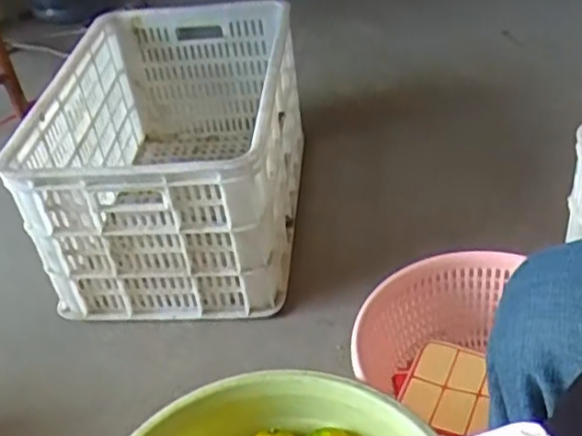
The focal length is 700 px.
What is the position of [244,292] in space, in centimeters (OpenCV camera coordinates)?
(-6.8, 10.9, 102.4)

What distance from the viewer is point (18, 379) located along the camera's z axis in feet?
3.367

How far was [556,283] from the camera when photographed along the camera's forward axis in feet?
1.173

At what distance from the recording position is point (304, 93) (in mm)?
1691

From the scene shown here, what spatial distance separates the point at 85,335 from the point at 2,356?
0.123m

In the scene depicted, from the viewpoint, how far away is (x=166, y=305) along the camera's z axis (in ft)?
3.455

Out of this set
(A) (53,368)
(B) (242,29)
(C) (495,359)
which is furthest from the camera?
(B) (242,29)

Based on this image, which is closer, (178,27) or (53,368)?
(53,368)

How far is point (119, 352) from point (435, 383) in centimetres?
45.8

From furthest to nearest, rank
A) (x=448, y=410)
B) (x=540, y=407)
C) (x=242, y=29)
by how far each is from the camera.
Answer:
1. (x=242, y=29)
2. (x=448, y=410)
3. (x=540, y=407)

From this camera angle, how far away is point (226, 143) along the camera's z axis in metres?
1.434

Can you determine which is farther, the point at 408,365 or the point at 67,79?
the point at 67,79

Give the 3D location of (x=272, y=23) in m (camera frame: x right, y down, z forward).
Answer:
(-0.033, -0.349, 1.258)

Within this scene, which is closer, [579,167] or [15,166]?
[579,167]

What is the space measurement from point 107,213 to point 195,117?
0.529 meters

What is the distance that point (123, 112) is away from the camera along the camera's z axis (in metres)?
1.367

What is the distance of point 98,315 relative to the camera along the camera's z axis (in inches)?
42.02

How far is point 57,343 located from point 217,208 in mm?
350

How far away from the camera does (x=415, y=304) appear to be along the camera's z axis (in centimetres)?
93.6

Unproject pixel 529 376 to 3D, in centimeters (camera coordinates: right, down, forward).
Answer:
(11.9, 7.9, 35.1)

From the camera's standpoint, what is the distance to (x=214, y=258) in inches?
38.37

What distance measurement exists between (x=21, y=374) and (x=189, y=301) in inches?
10.51

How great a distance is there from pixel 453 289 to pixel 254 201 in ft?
0.950
